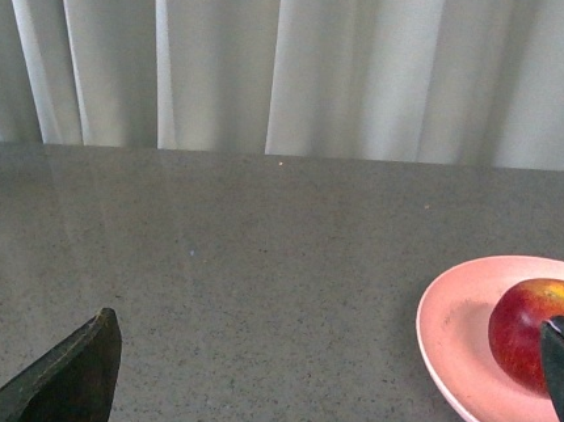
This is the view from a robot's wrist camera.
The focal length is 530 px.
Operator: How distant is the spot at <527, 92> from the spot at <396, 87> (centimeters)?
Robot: About 16.7 centimeters
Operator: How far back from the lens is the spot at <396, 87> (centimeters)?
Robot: About 67.7 centimeters
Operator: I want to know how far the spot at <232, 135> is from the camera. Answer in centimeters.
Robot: About 75.3 centimeters
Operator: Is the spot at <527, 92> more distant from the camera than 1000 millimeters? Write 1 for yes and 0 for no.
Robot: 0
